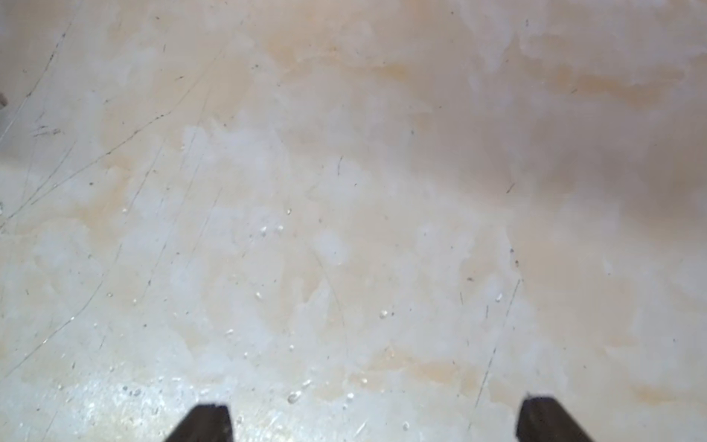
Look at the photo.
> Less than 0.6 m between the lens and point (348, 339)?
yes
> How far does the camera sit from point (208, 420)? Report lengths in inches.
4.0 in
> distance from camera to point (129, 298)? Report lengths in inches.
10.0 in
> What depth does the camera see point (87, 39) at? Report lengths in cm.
25.5 cm
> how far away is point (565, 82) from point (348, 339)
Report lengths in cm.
15.4 cm
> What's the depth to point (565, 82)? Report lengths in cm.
23.3 cm
